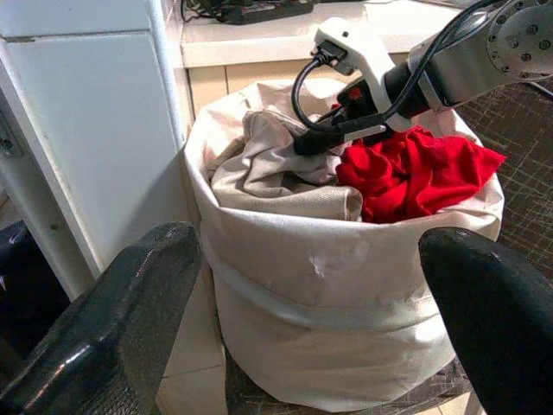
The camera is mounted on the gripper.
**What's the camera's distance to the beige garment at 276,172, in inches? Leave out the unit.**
13.7

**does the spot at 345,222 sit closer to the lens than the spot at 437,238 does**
no

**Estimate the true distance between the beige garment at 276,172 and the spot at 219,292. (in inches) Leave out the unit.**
6.2

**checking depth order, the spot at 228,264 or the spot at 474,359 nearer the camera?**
spot at 474,359

